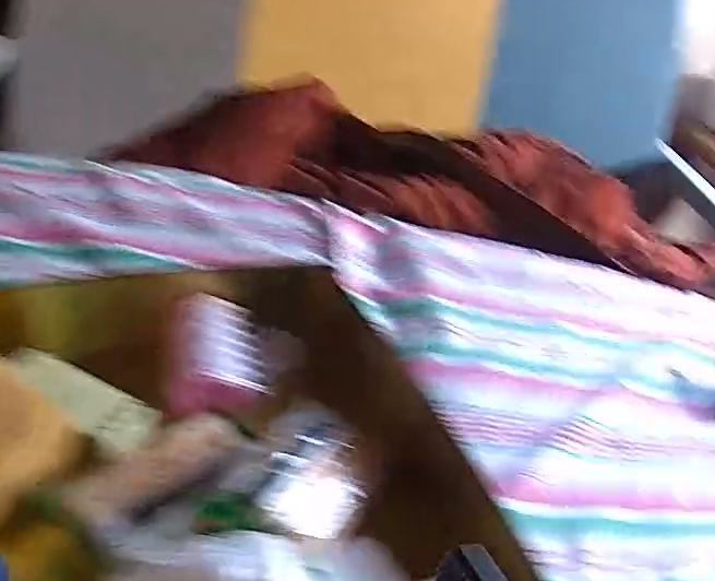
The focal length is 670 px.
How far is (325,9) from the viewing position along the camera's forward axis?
97.3 centimetres

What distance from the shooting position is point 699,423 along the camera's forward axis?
0.45 m

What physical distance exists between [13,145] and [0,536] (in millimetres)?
929

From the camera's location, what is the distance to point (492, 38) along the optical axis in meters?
1.02

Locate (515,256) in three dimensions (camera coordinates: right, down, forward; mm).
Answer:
(140, -32, 579)

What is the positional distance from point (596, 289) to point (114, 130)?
779mm

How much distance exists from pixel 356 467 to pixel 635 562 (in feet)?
0.56

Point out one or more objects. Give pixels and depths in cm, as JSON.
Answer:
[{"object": "gold tin tray", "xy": [412, 413], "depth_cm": 31.5}]

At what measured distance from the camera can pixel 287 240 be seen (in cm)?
49.6

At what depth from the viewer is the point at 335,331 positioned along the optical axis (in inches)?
14.71

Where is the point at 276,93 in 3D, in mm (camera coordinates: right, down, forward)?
(-78, -207, 680)

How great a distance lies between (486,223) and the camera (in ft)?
2.22

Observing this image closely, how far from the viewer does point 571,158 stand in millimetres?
757

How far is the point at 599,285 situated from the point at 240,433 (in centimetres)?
39.5

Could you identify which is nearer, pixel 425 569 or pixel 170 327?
pixel 425 569

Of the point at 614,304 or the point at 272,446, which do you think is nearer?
the point at 272,446

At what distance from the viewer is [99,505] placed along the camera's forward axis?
0.799 ft

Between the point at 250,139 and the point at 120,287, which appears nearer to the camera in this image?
the point at 120,287
